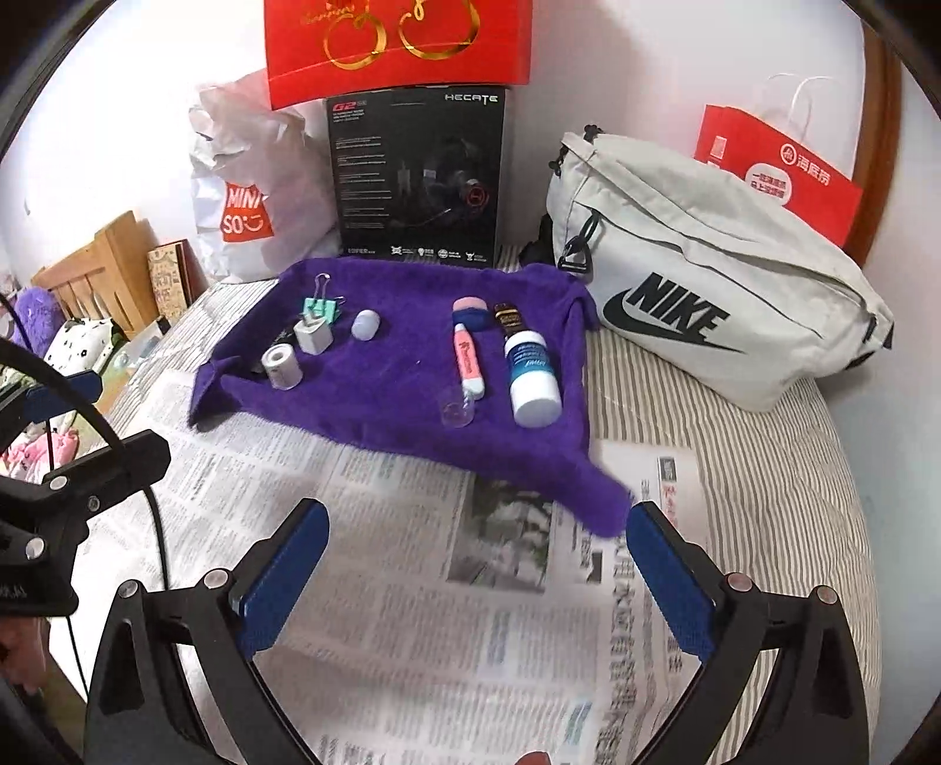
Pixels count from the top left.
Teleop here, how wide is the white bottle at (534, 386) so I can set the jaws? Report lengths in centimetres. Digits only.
3.3

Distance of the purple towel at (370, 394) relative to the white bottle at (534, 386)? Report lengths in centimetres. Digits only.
13.4

